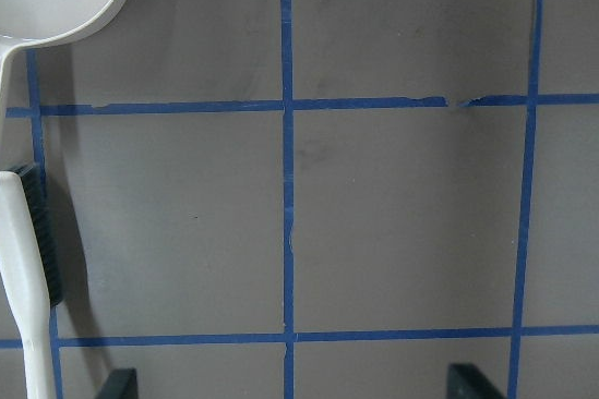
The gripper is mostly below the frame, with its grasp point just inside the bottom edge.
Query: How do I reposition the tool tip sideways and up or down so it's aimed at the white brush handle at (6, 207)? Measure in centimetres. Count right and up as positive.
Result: -23.1, 1.9
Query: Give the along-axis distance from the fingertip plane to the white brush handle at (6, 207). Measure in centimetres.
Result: 29.0
